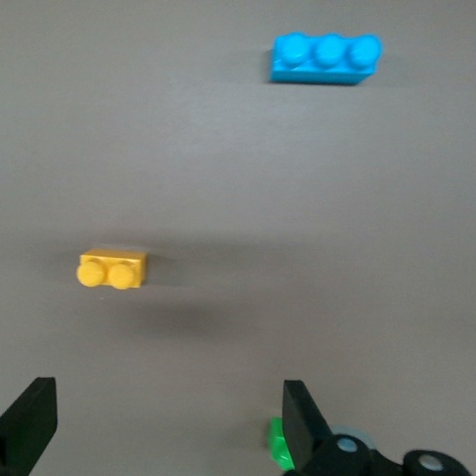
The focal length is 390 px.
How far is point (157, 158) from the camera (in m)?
0.42
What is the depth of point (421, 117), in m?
0.40
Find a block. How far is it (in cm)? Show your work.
Pixel: (329, 59)
Endpoints: (272, 56), (378, 60)
Apparent size = √((378 - 272)² + (60 - 56)²) = 106 px
True size ≈ 9.5 cm
Distance = focal length × true size / apparent size = 390 × 9.5 / 106 = 35.0 cm
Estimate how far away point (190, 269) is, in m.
0.44
